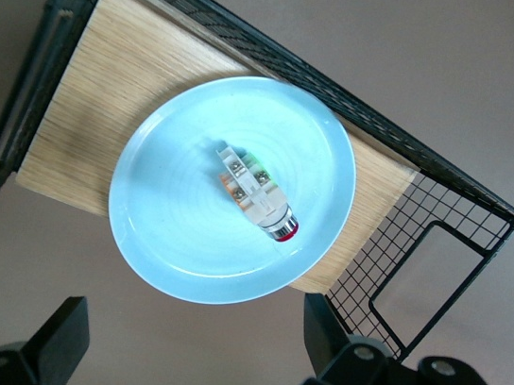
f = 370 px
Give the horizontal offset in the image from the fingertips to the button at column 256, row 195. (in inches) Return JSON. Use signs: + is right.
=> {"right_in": 1.3}
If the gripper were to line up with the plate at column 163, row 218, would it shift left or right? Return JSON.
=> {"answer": "left"}
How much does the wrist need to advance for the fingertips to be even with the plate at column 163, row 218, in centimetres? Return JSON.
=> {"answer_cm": 11.4}
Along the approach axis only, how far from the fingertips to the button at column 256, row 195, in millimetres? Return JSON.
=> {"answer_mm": 87}
